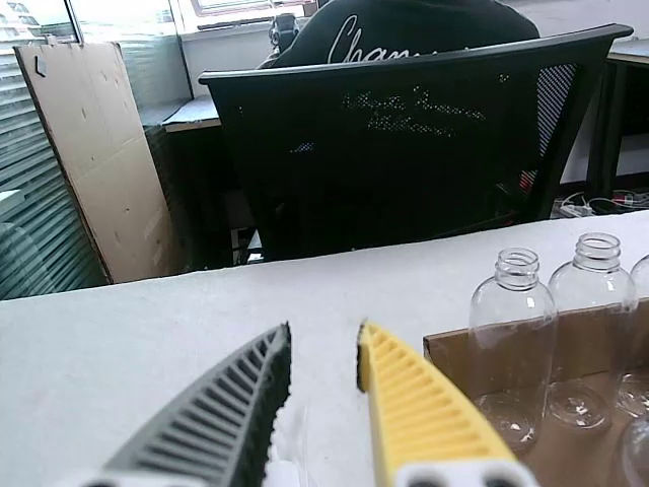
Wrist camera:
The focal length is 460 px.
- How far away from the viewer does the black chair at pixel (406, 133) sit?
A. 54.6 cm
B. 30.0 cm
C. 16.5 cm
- A
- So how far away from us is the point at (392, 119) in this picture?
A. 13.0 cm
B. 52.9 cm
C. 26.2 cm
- B
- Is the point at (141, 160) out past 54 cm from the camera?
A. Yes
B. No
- A
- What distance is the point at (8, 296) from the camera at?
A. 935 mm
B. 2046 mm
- A
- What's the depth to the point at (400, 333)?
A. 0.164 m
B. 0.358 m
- B
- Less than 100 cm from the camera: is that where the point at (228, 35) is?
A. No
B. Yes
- A
